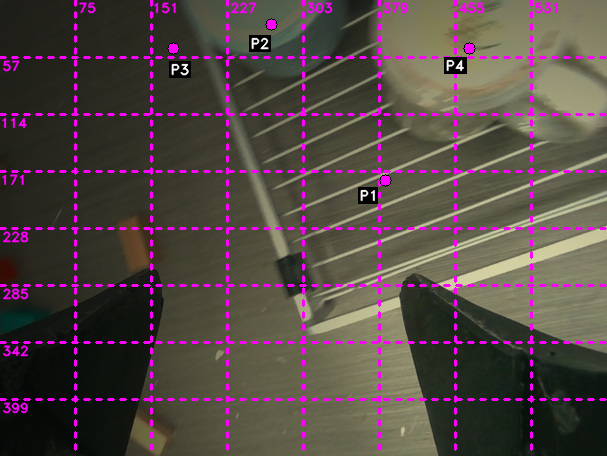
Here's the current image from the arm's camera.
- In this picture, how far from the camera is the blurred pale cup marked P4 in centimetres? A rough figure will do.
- 19 centimetres
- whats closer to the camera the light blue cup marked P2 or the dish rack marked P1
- the light blue cup
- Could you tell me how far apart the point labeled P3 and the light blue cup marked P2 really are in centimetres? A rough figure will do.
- 20 centimetres
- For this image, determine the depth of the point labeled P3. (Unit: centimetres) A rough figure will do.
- 40 centimetres
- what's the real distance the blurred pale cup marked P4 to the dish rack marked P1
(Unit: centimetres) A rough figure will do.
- 17 centimetres
